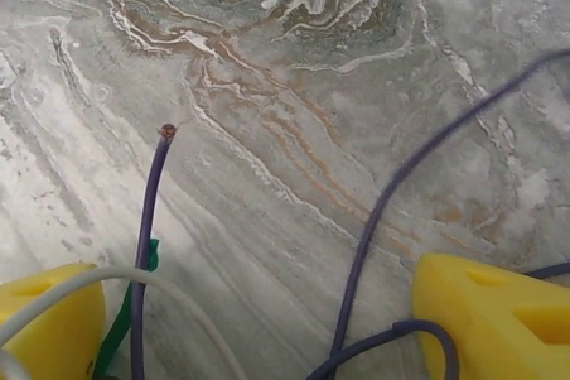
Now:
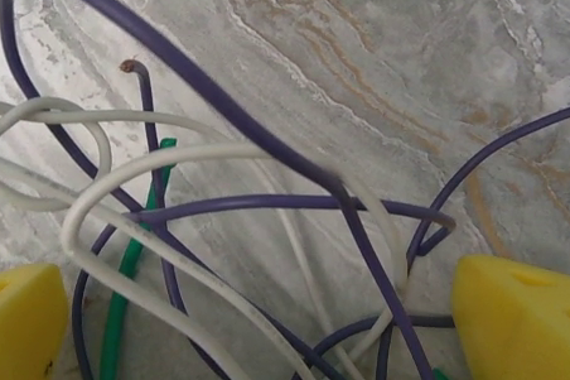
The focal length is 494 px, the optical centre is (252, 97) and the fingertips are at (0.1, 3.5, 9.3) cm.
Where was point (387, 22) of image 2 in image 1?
[355, 113]
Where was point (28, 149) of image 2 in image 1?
out of view
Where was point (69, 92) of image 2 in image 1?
[21, 191]
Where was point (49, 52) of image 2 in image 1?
[3, 147]
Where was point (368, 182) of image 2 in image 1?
[337, 290]
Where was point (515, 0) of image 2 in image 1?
[484, 89]
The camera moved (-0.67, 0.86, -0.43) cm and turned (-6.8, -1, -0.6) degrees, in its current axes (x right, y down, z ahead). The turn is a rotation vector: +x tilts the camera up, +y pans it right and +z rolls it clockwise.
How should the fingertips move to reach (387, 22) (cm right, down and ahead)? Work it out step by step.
Match in image 1: (355, 113)
Lens distortion: small
Corrected for the turn = (355, 113) rotated by (6.8, 1, 0.6) degrees = (365, 55)
Parallax in y = 55 − 22 = 33 px
Pixels from centre = 55 − 97 = -42 px
Depth = (focal length × move down − pixels from centre × move ahead) / parallax = (494 × 0.86 − (-42) × (-0.43)) / 33 = (424.84 − 18.06) / 33 = 406.78 / 33 = 12.3 cm
Right of the camera = (x − centre x) × depth / focal length = (387 − 252) × 12.3 / 494 = 3.4 cm
Down from the camera = (y − centre y) × depth / focal length = (22 − 97) × 12.3 / 494 = -1.9 cm
Offset = (right, down, depth) − fingertips = (3.4, -1.9, 12.3) − (0.1, 3.5, 9.3) = (3.3, -5.4, 3.0) cm
If I closed now, would that point be between the fingertips? no
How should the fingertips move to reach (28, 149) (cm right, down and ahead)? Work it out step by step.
Match in image 1: out of view, so can't triangulate
Depth by eye ≈ 11.3 cm
Right of the camera = (x − centre x) × depth / focal length = (28 − 252) × 11.3 / 494 = -5.1 cm
Down from the camera = (y − centre y) × depth / focal length = (149 − 97) × 11.3 / 494 = 1.2 cm
Offset = (right, down, depth) − fingertips = (-5.1, 1.2, 11.3) − (0.1, 3.5, 9.3) = (-5.2, -2.3, 2.0) cm
If I closed now, would that point be between the fingertips? no
